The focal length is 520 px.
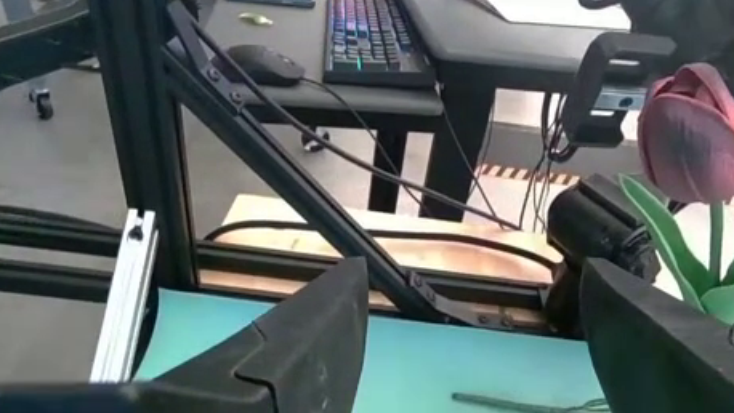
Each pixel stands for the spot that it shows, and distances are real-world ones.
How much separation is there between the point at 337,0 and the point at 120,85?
2.294 ft

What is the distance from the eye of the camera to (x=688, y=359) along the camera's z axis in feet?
0.209

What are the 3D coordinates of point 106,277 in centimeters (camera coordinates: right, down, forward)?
(-21.8, 6.0, 46.7)

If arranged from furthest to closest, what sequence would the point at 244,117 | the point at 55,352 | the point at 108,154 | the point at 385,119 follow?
1. the point at 108,154
2. the point at 55,352
3. the point at 385,119
4. the point at 244,117

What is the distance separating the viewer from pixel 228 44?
2.582 feet

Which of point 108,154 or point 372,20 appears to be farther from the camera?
point 108,154

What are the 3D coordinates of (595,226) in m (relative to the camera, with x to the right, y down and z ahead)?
(0.177, 0.016, 0.384)

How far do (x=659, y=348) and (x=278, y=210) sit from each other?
524 millimetres

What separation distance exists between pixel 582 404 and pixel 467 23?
0.589 m

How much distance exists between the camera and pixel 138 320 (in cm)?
40.6

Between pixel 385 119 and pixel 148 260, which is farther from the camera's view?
pixel 385 119

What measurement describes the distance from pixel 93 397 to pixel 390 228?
1.761ft

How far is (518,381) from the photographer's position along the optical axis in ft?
1.397

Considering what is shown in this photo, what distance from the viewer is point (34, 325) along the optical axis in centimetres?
149.0

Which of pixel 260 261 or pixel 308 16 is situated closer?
pixel 260 261

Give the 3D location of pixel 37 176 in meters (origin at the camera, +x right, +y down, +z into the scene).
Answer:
(-1.177, -0.108, 2.009)

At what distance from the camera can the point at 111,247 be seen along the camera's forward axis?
50.7cm

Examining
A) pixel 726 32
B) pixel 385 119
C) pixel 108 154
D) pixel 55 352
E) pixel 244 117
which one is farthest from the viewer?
pixel 108 154

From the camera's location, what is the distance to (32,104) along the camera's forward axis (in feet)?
7.934

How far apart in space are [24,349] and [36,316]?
0.114m

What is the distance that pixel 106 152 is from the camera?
216.3 centimetres

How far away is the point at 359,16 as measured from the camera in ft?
2.904

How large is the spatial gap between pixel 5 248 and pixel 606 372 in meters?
0.569
